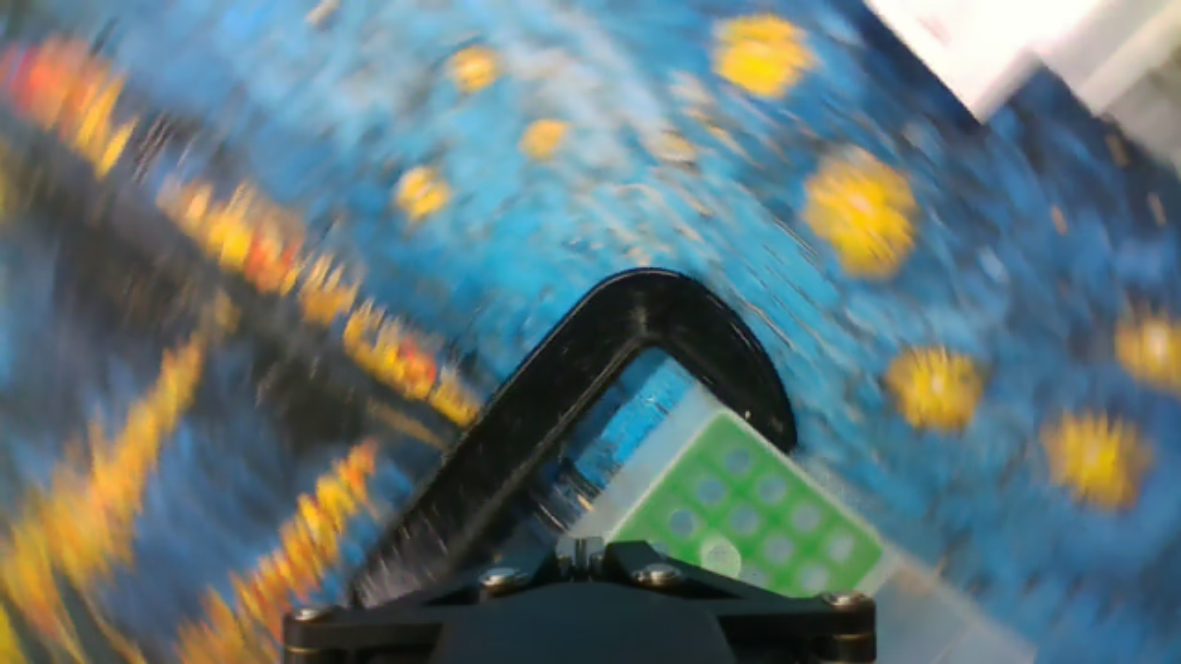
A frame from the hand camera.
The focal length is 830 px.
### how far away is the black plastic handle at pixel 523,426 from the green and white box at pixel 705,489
~0.152m

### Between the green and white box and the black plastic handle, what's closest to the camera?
the green and white box

